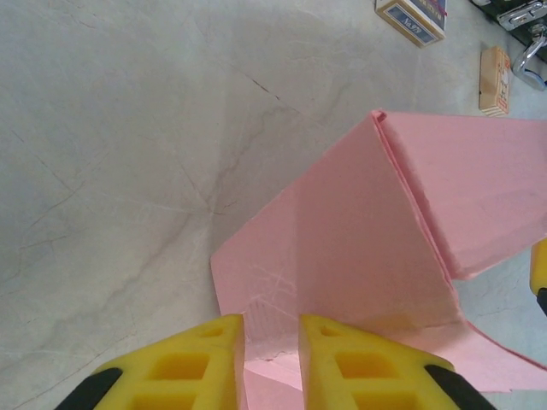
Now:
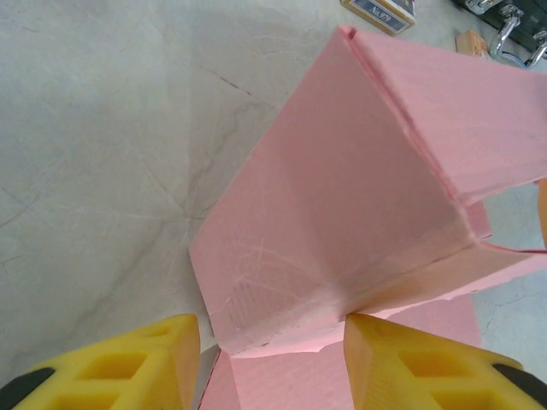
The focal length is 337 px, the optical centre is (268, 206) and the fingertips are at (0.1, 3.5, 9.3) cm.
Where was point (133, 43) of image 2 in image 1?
[177, 43]
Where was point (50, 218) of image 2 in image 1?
[93, 204]
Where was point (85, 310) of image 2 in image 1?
[116, 288]
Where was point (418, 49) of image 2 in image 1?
[441, 124]
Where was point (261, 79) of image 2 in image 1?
[290, 84]
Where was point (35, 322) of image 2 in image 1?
[74, 295]
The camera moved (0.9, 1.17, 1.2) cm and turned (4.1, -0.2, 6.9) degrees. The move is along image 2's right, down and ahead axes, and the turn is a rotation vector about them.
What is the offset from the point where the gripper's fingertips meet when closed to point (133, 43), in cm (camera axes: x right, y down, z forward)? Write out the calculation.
Match in image 1: (177, 43)
Lens distortion: small
With the camera's turn undone = (177, 43) rotated by (-4.1, 0.2, -6.9) degrees = (164, 83)
Parallax in y = 83 − 43 = 40 px
Pixels from centre = 83 − 206 = -123 px
Depth = (focal length × move down − pixels from centre × move ahead) ÷ parallax = (337 × 1.17 − (-123) × 1.2) ÷ 40 = (394.29 − (-147.6)) ÷ 40 = 541.89 ÷ 40 = 13.5 cm
Right of the camera = (x − centre x) × depth ÷ focal length = (133 − 268) × 13.5 ÷ 337 = -5.4 cm
Down from the camera = (y − centre y) × depth ÷ focal length = (43 − 206) × 13.5 ÷ 337 = -6.5 cm
From the fingertips = (right, down, depth) − fingertips = (-5.4, -6.5, 13.5) − (0.1, 3.5, 9.3) = (-5.5, -10.0, 4.2) cm
Would closing now pinch that exact spot? no
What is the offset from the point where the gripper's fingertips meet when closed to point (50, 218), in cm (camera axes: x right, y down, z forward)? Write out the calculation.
Match in image 1: (93, 204)
Lens distortion: small
With the camera's turn undone = (93, 204) rotated by (-4.1, 0.2, -6.9) degrees = (96, 249)
Parallax in x = 96 − 50 = 46 px
Pixels from centre = 96 − 268 = -172 px
Depth = (focal length × move right − pixels from centre × move ahead) ÷ parallax = (337 × 0.9 − (-172) × 1.2) ÷ 46 = (303.3 − (-206.4)) ÷ 46 = 509.7 ÷ 46 = 11.1 cm
Right of the camera = (x − centre x) × depth ÷ focal length = (50 − 268) × 11.1 ÷ 337 = -7.2 cm
Down from the camera = (y − centre y) × depth ÷ focal length = (218 − 206) × 11.1 ÷ 337 = 0.4 cm
From the fingertips = (right, down, depth) − fingertips = (-7.2, 0.4, 11.1) − (0.1, 3.5, 9.3) = (-7.3, -3.1, 1.8) cm
Would closing now pinch that exact spot? no
